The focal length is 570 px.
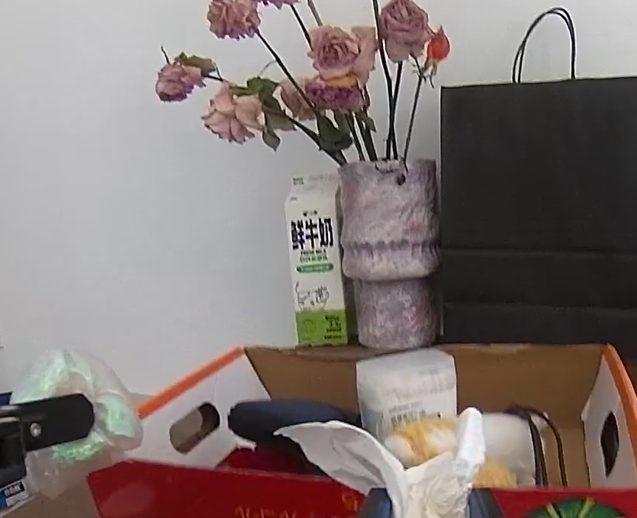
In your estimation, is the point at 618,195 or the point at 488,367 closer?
the point at 488,367

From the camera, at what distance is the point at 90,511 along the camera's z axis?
1.273ft

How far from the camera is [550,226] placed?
0.60 m

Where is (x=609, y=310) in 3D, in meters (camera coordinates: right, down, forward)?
(0.321, 0.049, 0.572)

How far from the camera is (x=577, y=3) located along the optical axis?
2.128ft

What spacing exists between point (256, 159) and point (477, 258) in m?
0.44

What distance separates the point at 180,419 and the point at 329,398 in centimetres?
14.8

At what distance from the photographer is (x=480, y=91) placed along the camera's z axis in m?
0.64

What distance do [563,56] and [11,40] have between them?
1369mm

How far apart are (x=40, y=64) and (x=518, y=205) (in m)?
1.19

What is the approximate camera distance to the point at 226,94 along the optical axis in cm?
67.0

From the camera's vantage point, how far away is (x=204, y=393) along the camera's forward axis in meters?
0.46

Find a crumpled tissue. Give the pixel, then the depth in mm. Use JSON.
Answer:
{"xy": [429, 496], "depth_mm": 131}

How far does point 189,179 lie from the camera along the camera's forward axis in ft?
3.33

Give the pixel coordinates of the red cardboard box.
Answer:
(626, 427)

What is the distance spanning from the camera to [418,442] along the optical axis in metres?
0.31

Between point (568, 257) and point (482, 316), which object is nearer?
point (568, 257)

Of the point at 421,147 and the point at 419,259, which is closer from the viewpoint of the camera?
the point at 419,259

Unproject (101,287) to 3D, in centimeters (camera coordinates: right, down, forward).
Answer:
(-48.0, 4.6, 118.7)
